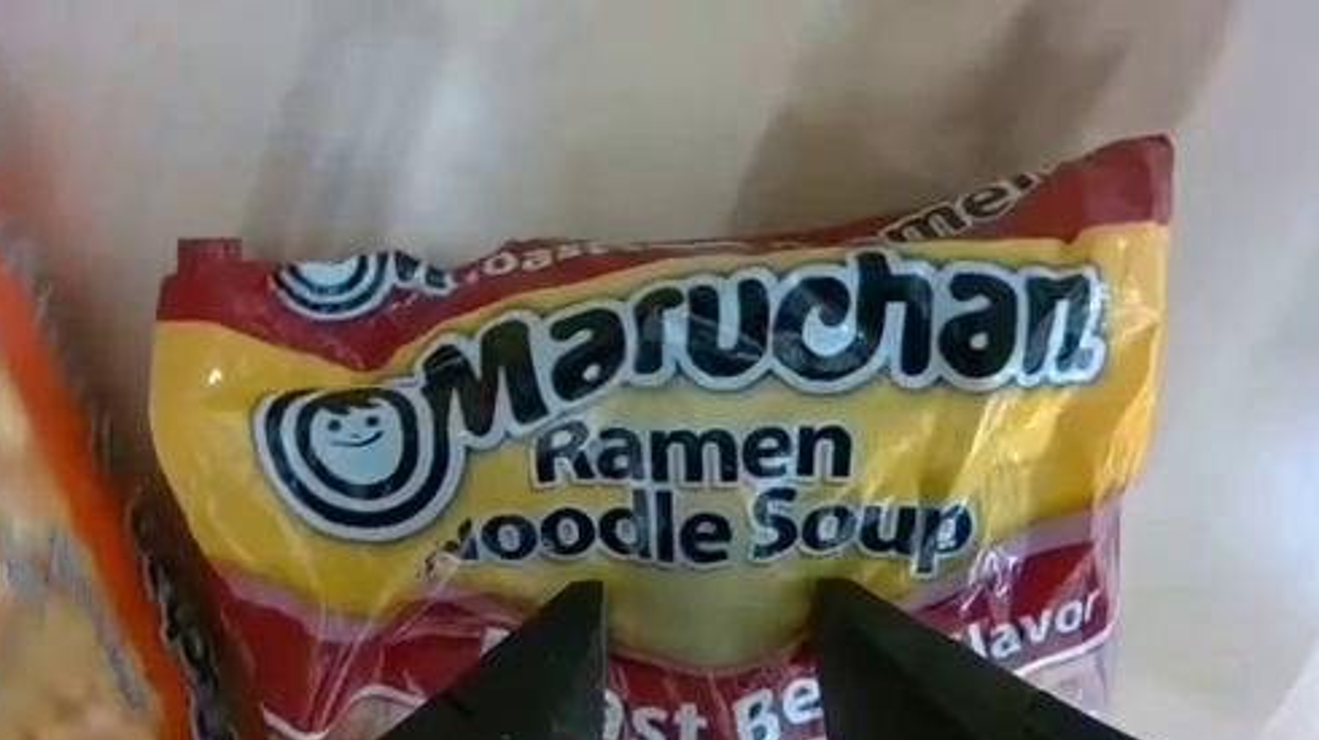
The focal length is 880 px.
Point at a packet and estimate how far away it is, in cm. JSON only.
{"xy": [709, 421], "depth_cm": 9.7}
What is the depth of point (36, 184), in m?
0.116
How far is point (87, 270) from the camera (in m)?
0.119
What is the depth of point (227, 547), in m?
0.103
